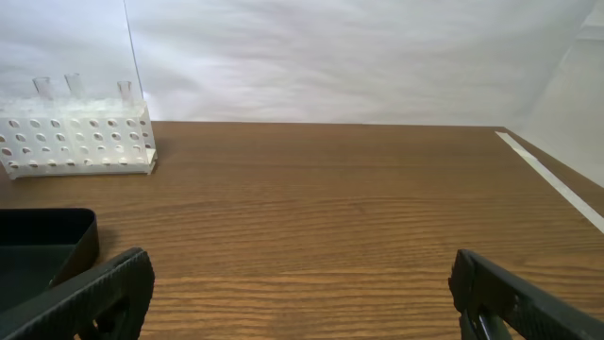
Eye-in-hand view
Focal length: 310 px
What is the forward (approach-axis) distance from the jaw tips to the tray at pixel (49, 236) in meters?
0.138
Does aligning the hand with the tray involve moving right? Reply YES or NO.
NO
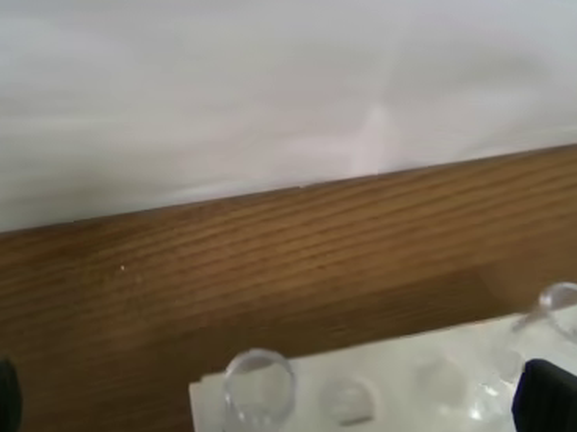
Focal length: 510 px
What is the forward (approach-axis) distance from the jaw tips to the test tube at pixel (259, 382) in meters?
0.044
